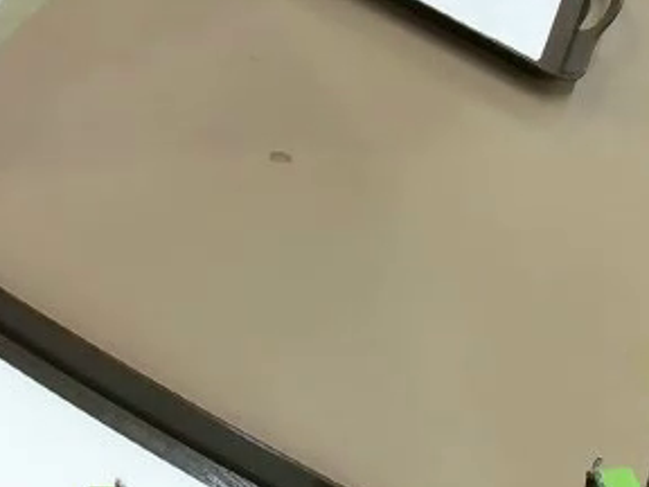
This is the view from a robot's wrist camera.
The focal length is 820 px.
- camera to the spot at pixel (145,176) distance pls
(A) 22.9 inches
(B) 35.2 inches
- (A)
- Distance from camera: which is greater, the spot at pixel (463,147) or the spot at pixel (445,404)?
(A) the spot at pixel (463,147)
(B) the spot at pixel (445,404)
- (A)
- How far off is the spot at pixel (487,357) from whoever took this picture?
(A) 35.1 inches
(B) 22.9 inches
- (B)
- Between the spot at pixel (487,357) and the spot at pixel (445,404), how far is it?
(A) 2.1 inches
(B) 1.1 inches
- (A)
- What's the depth to the spot at pixel (409,330)?
(A) 37.6 inches
(B) 62.3 inches
(C) 22.6 inches
- (C)
- Let me know the depth of the spot at pixel (458,208).
(A) 12.8 inches
(B) 49.1 inches
(C) 25.1 inches
- (C)
- what depth is the spot at pixel (510,71) at
(A) 101.9 inches
(B) 28.6 inches
(C) 54.0 inches
- (B)
